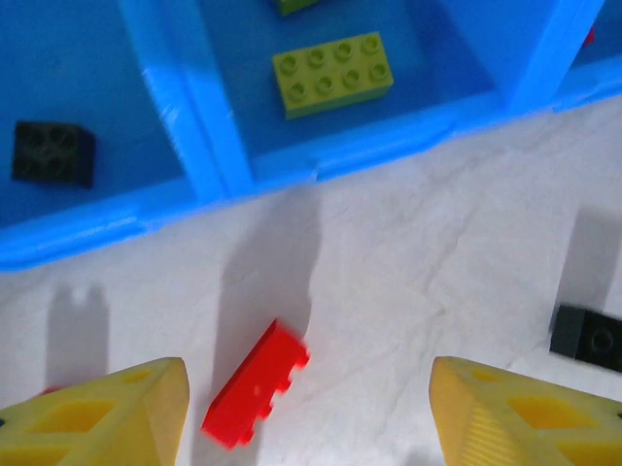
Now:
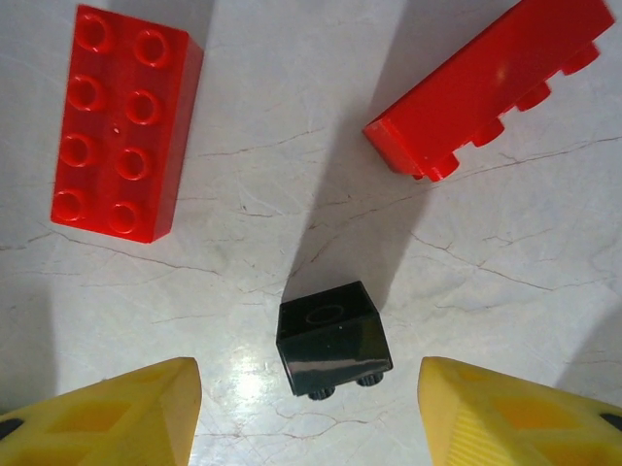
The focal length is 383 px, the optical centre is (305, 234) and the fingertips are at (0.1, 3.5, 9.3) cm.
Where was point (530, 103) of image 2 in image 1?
[285, 388]
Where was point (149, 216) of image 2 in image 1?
out of view
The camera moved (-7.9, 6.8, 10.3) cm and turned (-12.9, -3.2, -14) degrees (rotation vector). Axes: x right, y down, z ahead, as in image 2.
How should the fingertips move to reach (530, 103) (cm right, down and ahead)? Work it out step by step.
In image 1: (285, 388)
Lens distortion: small
With the camera's turn undone = (285, 388) rotated by (12.9, 3.2, 14) degrees = (283, 289)
Shift in x = 283 - 530 = -247 px
Pixels from centre = 283 - 305 = -22 px
Depth = (focal length * move right - pixels from centre * move ahead) / shift = (383 * (-7.9) - (-22) * 10.3) / (-247) = (-3025.7 - (-226.6)) / (-247) = -2799.1 / (-247) = 11.3 cm
Right of the camera = (x - centre x) * depth / focal length = (530 - 305) * 11.3 / 383 = 6.6 cm
Down from the camera = (y - centre y) * depth / focal length = (103 - 234) * 11.3 / 383 = -3.9 cm
Offset = (right, down, depth) - fingertips = (6.6, -3.9, 11.3) - (0.1, 3.5, 9.3) = (6.5, -7.4, 2.0) cm
If I closed now, would that point be between the fingertips? no
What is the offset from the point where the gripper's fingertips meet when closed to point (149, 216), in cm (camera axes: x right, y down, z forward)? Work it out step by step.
In image 1: out of view, so can't triangulate
Depth by eye: about 11.5 cm
Right of the camera = (x - centre x) * depth / focal length = (149 - 305) * 11.5 / 383 = -4.7 cm
Down from the camera = (y - centre y) * depth / focal length = (216 - 234) * 11.5 / 383 = -0.5 cm
Offset = (right, down, depth) - fingertips = (-4.7, -0.5, 11.5) - (0.1, 3.5, 9.3) = (-4.8, -4.0, 2.2) cm
If I closed now, would that point be between the fingertips? no
